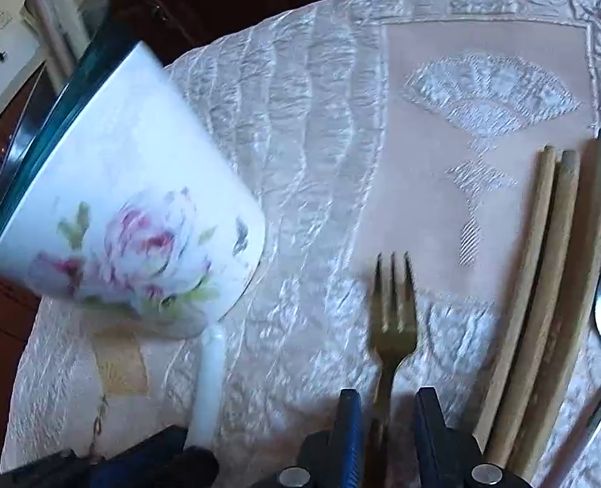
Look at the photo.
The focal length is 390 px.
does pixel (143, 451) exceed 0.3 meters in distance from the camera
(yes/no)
No
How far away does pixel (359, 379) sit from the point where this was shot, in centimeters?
~12.5 centimeters
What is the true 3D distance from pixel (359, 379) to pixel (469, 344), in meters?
~0.039 meters
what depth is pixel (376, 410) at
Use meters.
~0.116 meters
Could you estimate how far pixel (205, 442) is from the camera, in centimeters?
~14.6 centimeters
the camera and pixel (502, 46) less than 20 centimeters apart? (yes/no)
Yes
